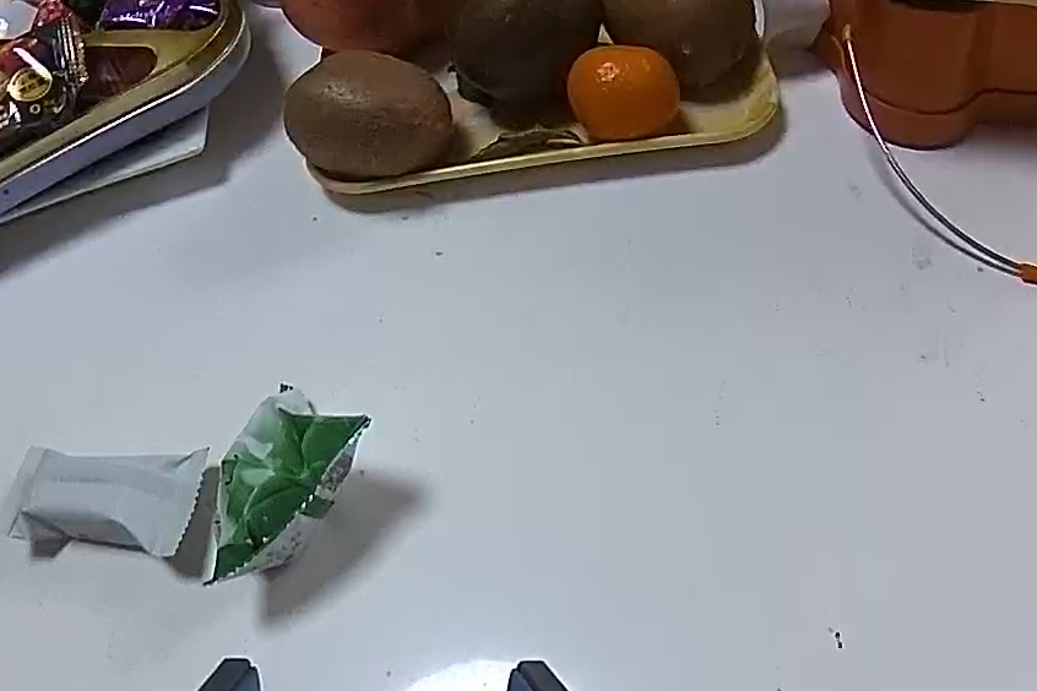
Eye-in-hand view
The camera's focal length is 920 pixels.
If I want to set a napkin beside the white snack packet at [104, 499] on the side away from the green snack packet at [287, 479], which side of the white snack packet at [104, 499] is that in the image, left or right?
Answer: Left.
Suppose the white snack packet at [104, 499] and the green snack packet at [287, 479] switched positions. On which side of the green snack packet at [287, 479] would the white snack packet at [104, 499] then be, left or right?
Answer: Right.
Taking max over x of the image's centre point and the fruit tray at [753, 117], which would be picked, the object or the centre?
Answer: The object.
